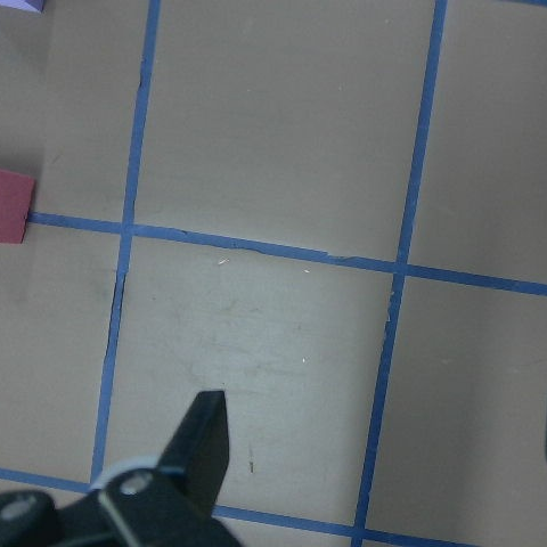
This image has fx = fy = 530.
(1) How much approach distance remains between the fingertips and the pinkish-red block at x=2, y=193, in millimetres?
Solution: 276
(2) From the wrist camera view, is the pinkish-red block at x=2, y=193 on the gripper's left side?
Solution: Yes.
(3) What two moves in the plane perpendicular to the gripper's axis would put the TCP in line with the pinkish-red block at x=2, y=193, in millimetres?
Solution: left by 295; up by 45
